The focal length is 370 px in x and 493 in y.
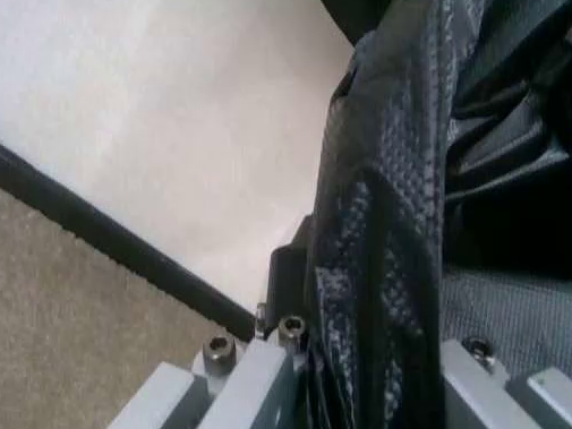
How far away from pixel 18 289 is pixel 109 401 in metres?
0.14

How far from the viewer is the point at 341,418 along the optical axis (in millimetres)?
84

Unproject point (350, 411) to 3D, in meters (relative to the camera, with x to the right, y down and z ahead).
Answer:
(0.015, 0.034, 0.082)

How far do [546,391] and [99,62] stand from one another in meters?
0.39

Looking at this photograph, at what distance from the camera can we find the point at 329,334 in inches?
3.36

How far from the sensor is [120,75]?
36.7cm

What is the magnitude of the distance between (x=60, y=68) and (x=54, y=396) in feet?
0.88

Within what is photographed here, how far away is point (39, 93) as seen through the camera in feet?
1.24

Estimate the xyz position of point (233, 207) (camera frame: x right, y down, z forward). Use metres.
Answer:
(-0.067, -0.006, 0.474)

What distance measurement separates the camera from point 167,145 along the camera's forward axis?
1.372ft

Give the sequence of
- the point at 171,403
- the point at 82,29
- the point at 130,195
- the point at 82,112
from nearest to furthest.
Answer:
the point at 171,403 < the point at 82,29 < the point at 82,112 < the point at 130,195

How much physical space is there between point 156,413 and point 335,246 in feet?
0.15

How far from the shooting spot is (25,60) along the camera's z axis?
1.168 feet

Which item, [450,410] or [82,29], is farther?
[82,29]

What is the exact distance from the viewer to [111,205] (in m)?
0.47

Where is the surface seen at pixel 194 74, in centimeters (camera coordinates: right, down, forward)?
(-9.0, -10.3, 36.7)

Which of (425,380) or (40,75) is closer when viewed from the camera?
(425,380)

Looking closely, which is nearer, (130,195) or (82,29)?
(82,29)

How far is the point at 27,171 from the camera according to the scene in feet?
1.42

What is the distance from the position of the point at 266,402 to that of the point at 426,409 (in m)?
0.04

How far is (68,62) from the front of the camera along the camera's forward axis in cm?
35.9

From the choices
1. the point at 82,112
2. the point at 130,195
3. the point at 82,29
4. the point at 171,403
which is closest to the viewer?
the point at 171,403
